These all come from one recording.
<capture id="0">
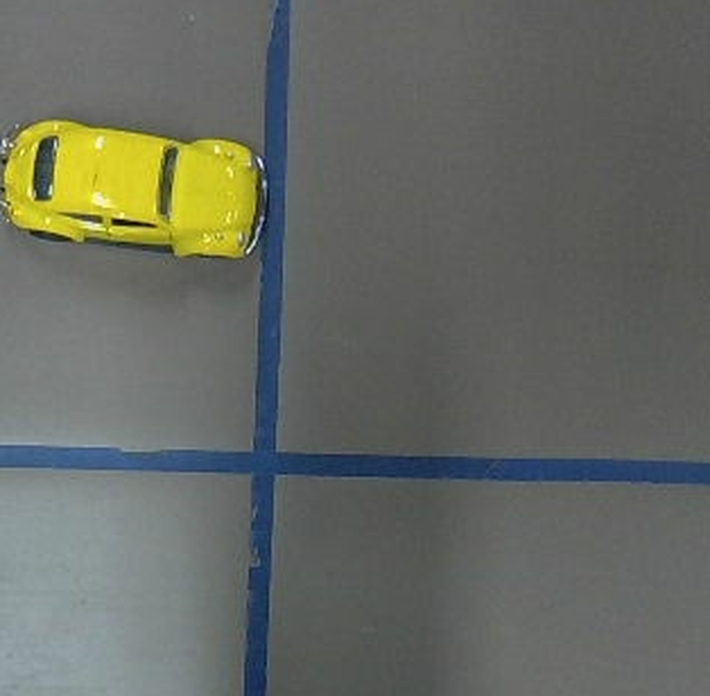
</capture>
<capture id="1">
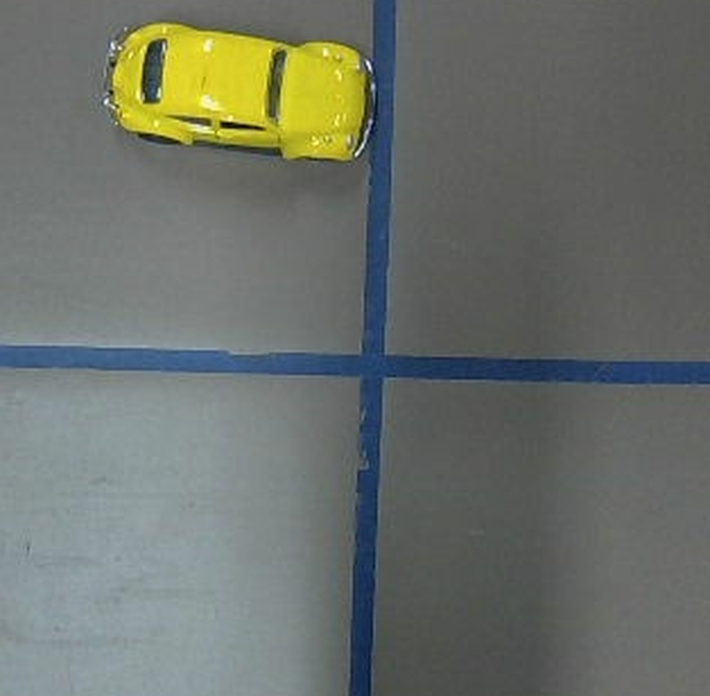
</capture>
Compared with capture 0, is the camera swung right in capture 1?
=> No.
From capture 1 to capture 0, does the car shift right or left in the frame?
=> Left.
